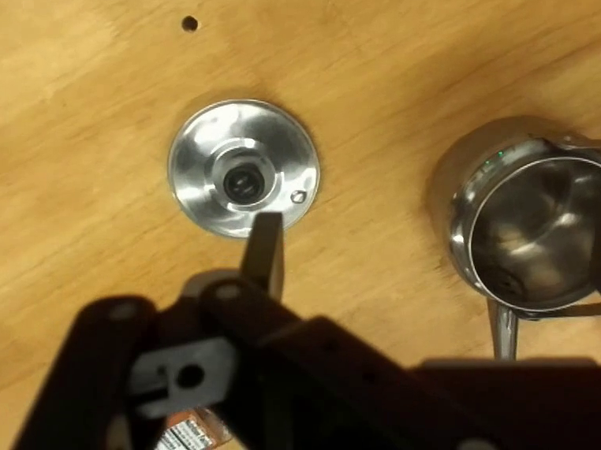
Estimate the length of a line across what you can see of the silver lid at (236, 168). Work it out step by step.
True span ≈ 9.4 cm
Endpoints: (170, 186), (314, 147)
Span in pixels = √((314 − 170)² + (186 − 147)²) = 149 px
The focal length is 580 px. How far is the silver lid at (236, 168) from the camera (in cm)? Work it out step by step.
Distance from the camera = focal length × true span ÷ span in pixels = 580 × 9.4 ÷ 149 = 36.6 cm
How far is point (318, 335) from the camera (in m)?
0.093
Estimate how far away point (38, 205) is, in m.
0.373
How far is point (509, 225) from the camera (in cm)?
39.8
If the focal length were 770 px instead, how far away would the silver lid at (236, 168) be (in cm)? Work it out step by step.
Distance from the camera = focal length × true span ÷ span in pixels = 770 × 9.4 ÷ 149 = 48.6 cm
